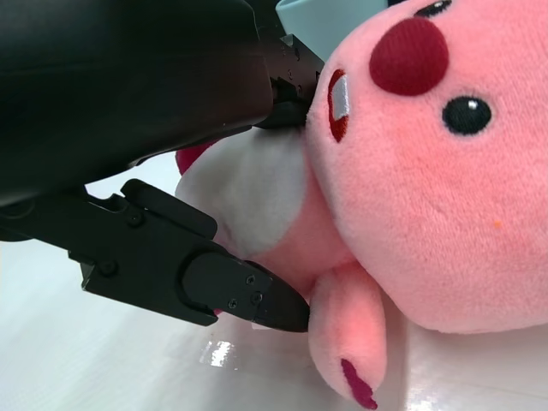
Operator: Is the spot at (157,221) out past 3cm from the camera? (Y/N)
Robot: Y
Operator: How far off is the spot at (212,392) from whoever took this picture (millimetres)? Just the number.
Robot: 148
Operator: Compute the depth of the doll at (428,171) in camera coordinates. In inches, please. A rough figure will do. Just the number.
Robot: 3
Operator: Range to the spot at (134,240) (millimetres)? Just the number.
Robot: 79
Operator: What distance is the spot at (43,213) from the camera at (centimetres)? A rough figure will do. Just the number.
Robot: 7
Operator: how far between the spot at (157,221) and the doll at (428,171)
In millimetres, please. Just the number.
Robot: 66
